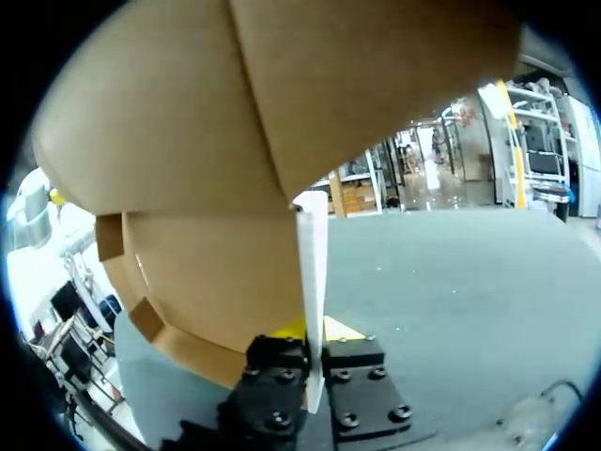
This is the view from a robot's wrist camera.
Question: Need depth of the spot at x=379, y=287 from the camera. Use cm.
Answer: 26.1 centimetres.

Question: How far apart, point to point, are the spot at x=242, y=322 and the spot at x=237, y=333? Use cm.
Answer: 1.8 centimetres.

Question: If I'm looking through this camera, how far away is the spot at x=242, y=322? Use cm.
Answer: 13.5 centimetres.

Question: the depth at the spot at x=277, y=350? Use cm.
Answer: 6.8 centimetres.

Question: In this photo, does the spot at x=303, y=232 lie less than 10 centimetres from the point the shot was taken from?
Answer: Yes.

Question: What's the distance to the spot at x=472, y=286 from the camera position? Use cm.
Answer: 19.0 centimetres.

